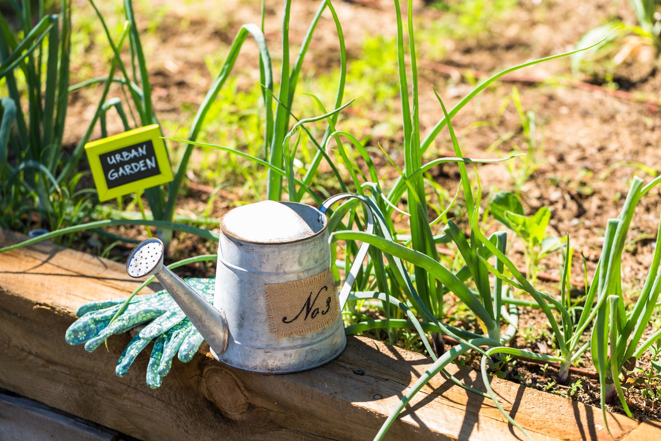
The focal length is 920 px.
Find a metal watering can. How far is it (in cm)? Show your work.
Location: (265, 286)
Edge pixels: (128, 273), (350, 288)
Size in the image = sqrt((350 - 128)^2 + (288 - 273)^2) = 223 px
Real size: about 27.5 cm
Distance from the camera = focal length * real size / size in the image = 920 * 27.5 / 223 = 113.5 cm
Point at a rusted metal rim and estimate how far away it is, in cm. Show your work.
Location: (275, 243)
Edge pixels: (222, 232), (327, 222)
Size in the image = sqrt((327 - 222)^2 + (232 - 222)^2) = 105 px
Real size: about 12.8 cm
Distance from the camera = focal length * real size / size in the image = 920 * 12.8 / 105 = 112.2 cm
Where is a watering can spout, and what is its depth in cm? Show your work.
Location: (180, 293)
Edge pixels: (135, 247), (226, 347)
Size in the image = sqrt((226 - 135)^2 + (347 - 247)^2) = 135 px
Real size: about 16.3 cm
Distance from the camera = focal length * real size / size in the image = 920 * 16.3 / 135 = 111.1 cm
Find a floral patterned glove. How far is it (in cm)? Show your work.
Location: (158, 329)
Edge pixels: (66, 333), (193, 326)
Size in the image = sqrt((193 - 66)^2 + (333 - 326)^2) = 127 px
Real size: about 16.9 cm
Distance from the camera = focal length * real size / size in the image = 920 * 16.9 / 127 = 122.4 cm
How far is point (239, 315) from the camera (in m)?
1.134
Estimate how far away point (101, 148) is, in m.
1.336
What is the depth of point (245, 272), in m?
1.115
